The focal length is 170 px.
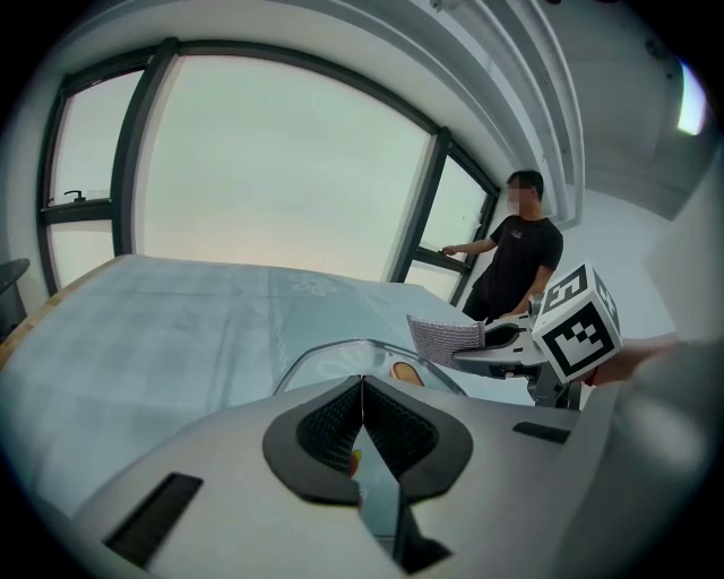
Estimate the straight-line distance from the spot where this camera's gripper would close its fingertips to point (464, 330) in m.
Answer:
0.16

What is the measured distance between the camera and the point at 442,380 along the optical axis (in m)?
0.29

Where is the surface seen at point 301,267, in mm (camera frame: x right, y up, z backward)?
(-367, 137, -974)

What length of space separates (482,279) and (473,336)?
3.444ft

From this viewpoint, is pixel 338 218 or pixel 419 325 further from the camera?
pixel 338 218

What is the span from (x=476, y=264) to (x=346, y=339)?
1735mm

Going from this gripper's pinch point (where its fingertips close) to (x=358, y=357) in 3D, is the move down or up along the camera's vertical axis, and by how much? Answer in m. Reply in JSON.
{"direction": "down", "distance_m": 0.071}

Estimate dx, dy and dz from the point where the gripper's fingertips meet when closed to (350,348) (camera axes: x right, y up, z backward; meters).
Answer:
(-0.033, -0.059, -0.206)

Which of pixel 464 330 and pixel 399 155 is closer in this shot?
pixel 464 330

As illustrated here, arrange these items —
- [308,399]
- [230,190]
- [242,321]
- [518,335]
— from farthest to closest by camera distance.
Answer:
[230,190] → [242,321] → [518,335] → [308,399]

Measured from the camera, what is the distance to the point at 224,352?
21.4 cm

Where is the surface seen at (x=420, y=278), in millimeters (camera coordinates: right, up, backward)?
(488, 101, -1418)

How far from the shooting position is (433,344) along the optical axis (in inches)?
9.68

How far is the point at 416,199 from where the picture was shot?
104.0 cm

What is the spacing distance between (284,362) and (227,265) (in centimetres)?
47.0

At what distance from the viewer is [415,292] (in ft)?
2.64

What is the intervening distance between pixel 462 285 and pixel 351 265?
127.0 cm

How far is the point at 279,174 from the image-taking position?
710 millimetres

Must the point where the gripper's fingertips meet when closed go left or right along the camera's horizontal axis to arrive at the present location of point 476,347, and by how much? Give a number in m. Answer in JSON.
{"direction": "right", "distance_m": 0.140}

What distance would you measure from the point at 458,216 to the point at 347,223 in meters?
0.99

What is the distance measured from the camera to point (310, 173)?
769 mm

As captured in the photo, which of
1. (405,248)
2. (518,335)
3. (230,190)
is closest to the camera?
(518,335)

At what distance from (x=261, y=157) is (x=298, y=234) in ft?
1.45

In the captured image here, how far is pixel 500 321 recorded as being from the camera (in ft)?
0.68

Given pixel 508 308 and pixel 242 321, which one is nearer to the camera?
pixel 242 321

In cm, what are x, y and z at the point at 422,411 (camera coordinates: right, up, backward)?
(2.5, -5.1, -6.1)

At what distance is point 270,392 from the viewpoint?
0.613 feet
